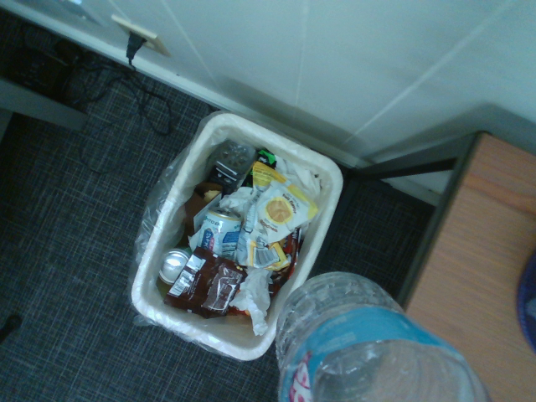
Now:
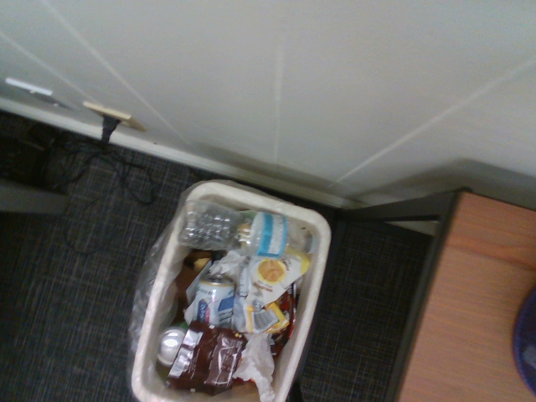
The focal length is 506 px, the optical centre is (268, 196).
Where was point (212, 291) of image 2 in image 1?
[219, 222]
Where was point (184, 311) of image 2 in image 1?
[189, 237]
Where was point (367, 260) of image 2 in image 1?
[372, 221]
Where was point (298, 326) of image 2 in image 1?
[299, 268]
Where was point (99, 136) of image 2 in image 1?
[123, 60]
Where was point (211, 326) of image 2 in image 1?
[214, 254]
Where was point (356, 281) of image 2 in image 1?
[358, 240]
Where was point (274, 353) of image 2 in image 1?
[271, 292]
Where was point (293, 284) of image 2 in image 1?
[299, 228]
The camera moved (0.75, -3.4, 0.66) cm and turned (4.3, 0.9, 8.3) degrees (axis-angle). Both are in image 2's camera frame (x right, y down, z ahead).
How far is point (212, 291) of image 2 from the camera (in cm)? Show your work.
In image 1: (219, 222)
Lens distortion: small
Corrected for the turn = (219, 222) rotated by (-4.3, -0.9, -8.3) degrees = (218, 268)
Shift in y = 268 - 291 = -23 px
Pixels from centre = 268 - 196 = 72 px
Depth = (focal length × move down - pixels from centre × move ahead) / shift = (506 × (-3.4) - 72 × 0.66) / (-23) = (-1720.4 - 47.52) / (-23) = -1767.92 / (-23) = 76.9 cm
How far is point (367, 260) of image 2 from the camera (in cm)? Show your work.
In image 1: (372, 221)
Lens distortion: small
Corrected for the turn = (372, 221) rotated by (-4.3, -0.9, -8.3) degrees = (370, 244)
Shift in y = 244 - 260 = -16 px
Pixels from centre = 244 - 196 = 48 px
Depth = (focal length × move down - pixels from centre × move ahead) / shift = (506 × (-3.4) - 48 × 0.66) / (-16) = (-1720.4 - 31.68) / (-16) = -1752.08 / (-16) = 109.5 cm
